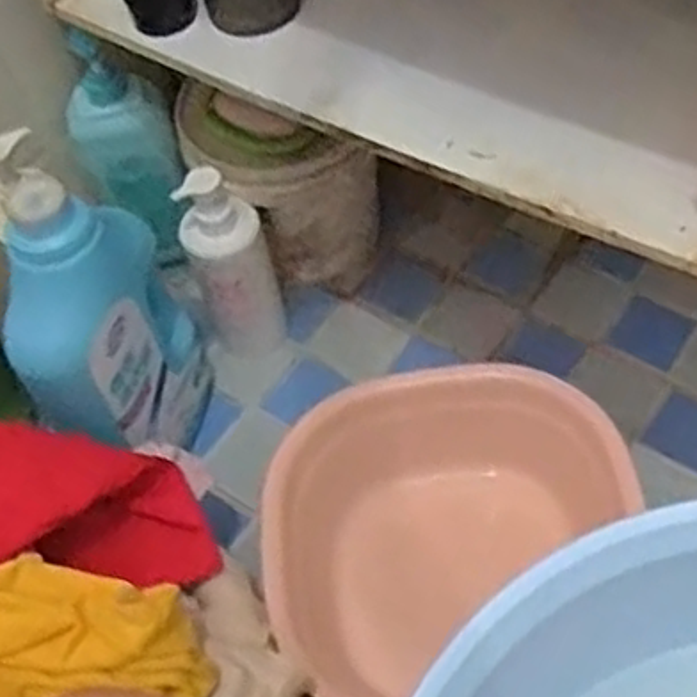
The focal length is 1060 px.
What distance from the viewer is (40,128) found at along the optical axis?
945mm

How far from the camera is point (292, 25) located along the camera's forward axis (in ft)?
2.523

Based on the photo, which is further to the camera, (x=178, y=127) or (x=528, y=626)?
(x=178, y=127)

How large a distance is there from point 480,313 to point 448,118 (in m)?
0.339

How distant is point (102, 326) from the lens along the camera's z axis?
781mm

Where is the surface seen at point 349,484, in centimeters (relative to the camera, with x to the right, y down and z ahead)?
(0.2, 10.8, 84.3)

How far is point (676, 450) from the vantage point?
91.3cm

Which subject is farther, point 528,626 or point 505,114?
point 505,114

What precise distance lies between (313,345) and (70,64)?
32.9 centimetres

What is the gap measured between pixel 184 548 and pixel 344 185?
36.9cm

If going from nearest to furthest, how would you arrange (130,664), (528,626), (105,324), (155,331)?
(528,626), (130,664), (105,324), (155,331)

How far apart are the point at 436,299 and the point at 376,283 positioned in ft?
0.263

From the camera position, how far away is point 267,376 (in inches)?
39.28

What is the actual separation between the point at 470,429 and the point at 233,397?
0.243m

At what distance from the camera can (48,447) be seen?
28.36 inches

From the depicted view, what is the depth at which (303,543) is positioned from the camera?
833mm

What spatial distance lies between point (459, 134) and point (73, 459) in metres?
0.332

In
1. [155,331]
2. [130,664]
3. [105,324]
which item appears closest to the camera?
[130,664]

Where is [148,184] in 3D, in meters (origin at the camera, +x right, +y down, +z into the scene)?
(-0.182, -0.151, 0.984)

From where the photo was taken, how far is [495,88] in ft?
2.385

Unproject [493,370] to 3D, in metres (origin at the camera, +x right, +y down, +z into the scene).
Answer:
(0.118, 0.018, 0.849)

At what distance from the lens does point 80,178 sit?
39.05 inches

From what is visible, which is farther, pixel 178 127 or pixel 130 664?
pixel 178 127
